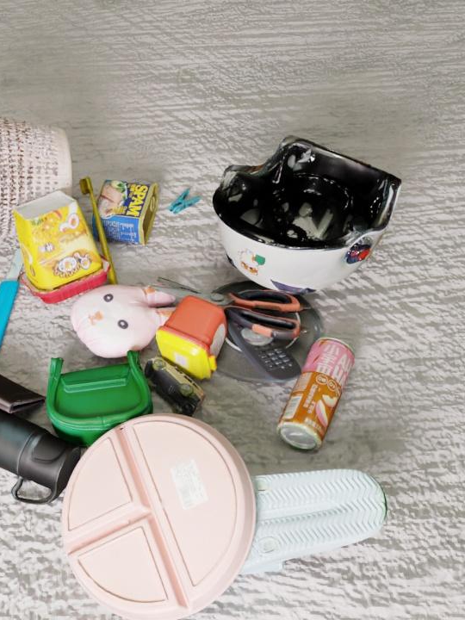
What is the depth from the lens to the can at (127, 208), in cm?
120.8
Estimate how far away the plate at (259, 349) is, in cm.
108.2
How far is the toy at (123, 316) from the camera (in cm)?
108.5
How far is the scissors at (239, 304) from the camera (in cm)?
107.3
